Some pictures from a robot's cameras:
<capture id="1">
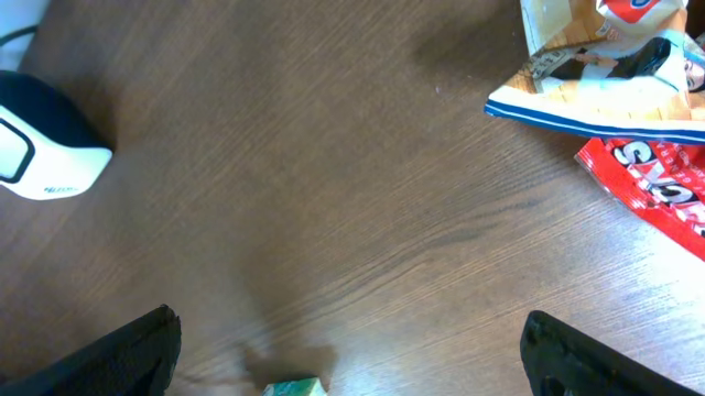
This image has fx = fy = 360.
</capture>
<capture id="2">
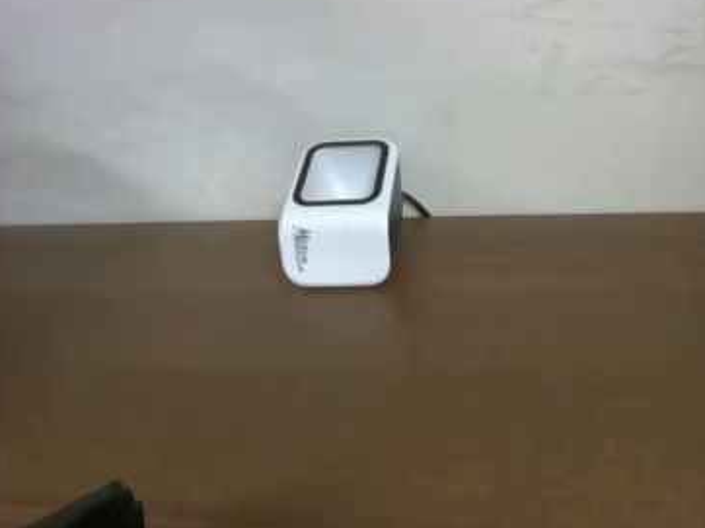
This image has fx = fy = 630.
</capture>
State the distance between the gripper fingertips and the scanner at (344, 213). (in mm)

422

